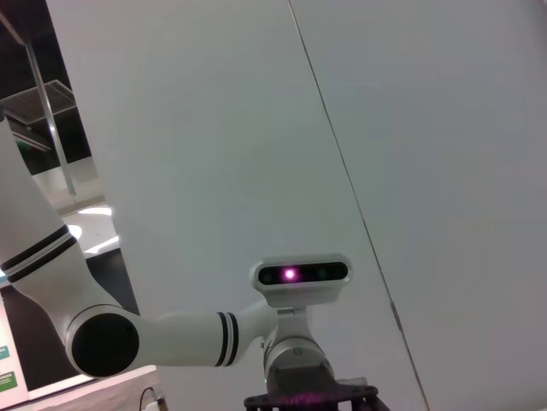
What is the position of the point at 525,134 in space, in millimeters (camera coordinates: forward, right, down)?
(812, 382, -113)

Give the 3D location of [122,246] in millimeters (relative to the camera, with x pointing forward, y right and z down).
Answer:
(822, -248, 62)

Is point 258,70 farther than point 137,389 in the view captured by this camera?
No

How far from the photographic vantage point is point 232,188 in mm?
823

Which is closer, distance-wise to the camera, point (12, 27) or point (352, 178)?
point (352, 178)

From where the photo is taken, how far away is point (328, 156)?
0.822 meters

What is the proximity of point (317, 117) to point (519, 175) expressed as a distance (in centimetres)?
32.3

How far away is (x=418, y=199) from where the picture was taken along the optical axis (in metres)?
0.808

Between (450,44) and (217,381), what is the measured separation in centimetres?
63.8

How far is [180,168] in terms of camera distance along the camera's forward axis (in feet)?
2.726

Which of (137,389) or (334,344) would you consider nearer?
(334,344)

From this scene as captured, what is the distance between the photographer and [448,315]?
2.587 feet

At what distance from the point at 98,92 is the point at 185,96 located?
0.142 m

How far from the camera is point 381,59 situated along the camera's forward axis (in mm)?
836

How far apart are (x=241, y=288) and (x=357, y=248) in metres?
0.191

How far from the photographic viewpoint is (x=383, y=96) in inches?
32.62

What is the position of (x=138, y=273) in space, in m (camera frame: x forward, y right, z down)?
(0.815, -0.220, 0.105)

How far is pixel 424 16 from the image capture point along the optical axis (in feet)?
2.756

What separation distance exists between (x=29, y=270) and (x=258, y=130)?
45.9cm

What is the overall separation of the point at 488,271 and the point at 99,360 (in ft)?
1.909

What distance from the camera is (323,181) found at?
32.19 inches
